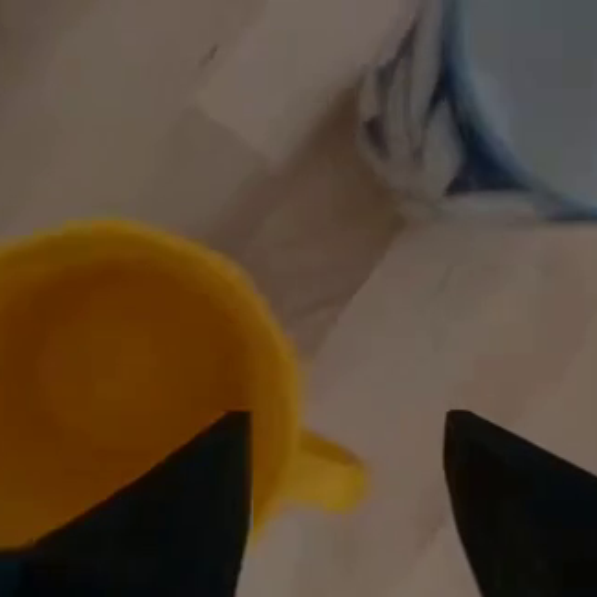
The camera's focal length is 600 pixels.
Sideways move to line up with the yellow mug at (87, 375), please.
Options: 0.084 m left | 0.084 m right

0.084 m left

offset fingertips→the handle at (326, 473), gripper frame, all three axes
Options: 0.004 m left / 0.032 m up / 0.038 m forward | 0.004 m left / 0.032 m down / 0.038 m forward

0.004 m left / 0.032 m down / 0.038 m forward

depth from camera for the yellow mug at (87, 375)
Options: 0.869 m | 0.099 m | 0.205 m | 0.422 m

0.205 m

